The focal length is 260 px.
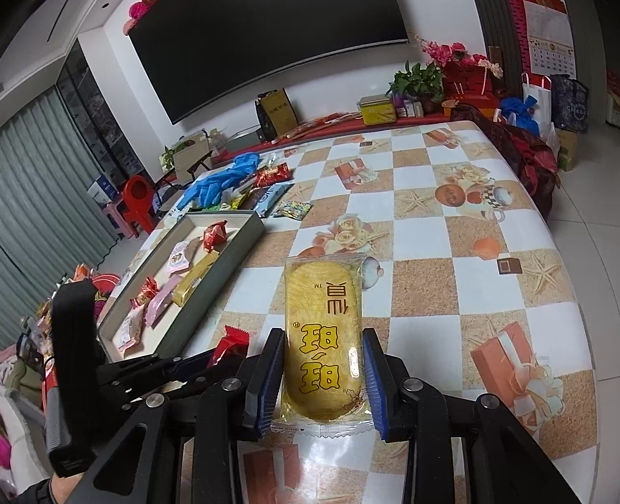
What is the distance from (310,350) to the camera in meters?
0.106

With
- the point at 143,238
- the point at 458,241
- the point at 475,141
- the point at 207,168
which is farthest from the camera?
the point at 143,238

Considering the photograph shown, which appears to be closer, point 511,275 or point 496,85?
point 511,275

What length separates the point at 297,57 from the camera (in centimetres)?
118.1

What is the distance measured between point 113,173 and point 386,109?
2742 millimetres

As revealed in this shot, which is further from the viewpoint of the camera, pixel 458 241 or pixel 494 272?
pixel 458 241

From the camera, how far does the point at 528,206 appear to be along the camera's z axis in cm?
22.5

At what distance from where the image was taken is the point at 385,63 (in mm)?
1151

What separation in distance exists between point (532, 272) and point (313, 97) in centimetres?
165.2

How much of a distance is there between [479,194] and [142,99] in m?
2.705

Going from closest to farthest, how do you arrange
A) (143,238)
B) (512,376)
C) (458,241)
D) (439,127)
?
(512,376) → (458,241) → (439,127) → (143,238)

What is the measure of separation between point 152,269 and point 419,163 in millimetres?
490

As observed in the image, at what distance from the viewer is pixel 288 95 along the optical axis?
4.903 feet

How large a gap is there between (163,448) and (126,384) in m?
0.140

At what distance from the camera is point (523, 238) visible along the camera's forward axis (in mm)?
203

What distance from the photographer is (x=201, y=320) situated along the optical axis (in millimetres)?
287

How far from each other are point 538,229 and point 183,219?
55.6cm

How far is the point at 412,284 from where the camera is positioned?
225 mm

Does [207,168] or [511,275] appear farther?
[207,168]

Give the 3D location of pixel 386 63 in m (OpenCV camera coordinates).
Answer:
(0.415, -1.094, 1.150)

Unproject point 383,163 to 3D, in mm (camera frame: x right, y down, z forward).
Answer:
(120, -147, 399)

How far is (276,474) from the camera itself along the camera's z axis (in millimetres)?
143

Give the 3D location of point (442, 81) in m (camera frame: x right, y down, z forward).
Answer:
(0.669, -0.903, 1.002)
